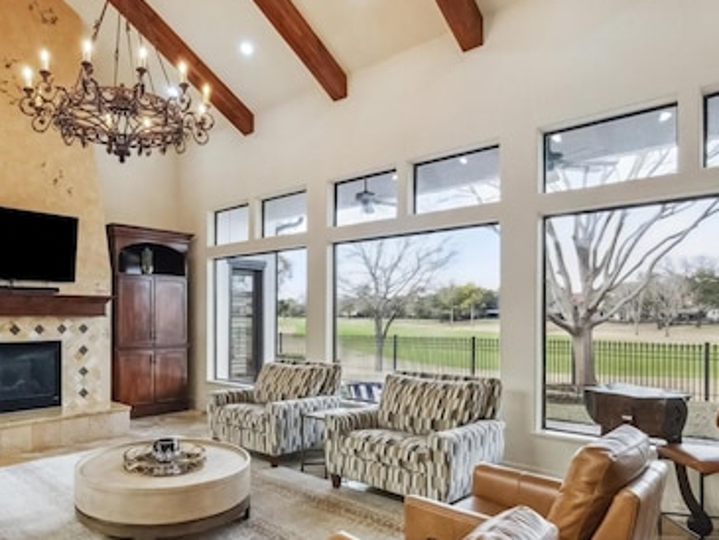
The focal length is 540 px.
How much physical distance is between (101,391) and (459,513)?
527cm

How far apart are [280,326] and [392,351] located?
1792 mm

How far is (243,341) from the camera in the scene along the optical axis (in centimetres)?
781

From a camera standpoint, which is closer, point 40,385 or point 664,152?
point 664,152

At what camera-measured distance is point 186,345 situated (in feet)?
25.0

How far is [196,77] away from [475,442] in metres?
5.44

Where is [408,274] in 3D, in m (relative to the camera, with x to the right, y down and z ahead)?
(0.49, 0.08, 6.19)

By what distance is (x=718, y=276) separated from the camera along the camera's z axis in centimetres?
456

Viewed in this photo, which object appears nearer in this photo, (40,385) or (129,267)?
(40,385)

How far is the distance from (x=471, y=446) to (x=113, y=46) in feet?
21.3

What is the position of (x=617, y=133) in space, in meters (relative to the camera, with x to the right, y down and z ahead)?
(2.00, -1.07, 4.90)

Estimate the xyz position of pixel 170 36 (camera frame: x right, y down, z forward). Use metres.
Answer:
(-2.37, -2.87, 6.61)

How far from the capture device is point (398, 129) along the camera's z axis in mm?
5982

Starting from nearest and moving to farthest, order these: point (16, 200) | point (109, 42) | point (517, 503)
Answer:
1. point (517, 503)
2. point (16, 200)
3. point (109, 42)

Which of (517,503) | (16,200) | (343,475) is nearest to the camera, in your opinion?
(517,503)

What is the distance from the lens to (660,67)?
4602mm

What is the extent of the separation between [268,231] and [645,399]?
4.73 m

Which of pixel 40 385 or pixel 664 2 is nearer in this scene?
pixel 664 2

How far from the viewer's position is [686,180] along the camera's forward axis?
4447 millimetres

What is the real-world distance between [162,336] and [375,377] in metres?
3.12

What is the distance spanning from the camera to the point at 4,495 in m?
3.75

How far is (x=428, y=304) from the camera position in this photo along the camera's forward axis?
6023mm

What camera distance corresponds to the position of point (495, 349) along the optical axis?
5354 mm
